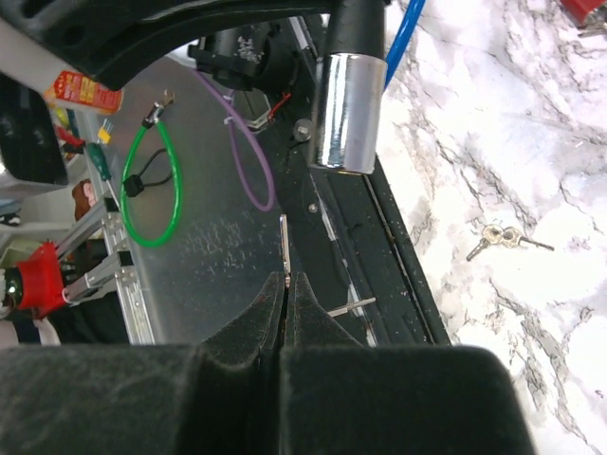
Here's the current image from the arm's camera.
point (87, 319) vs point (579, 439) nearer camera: point (579, 439)
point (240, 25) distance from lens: 143 millimeters
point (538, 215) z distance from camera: 341 millimeters
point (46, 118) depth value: 154 millimeters
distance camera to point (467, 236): 377 millimeters
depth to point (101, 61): 131 millimeters
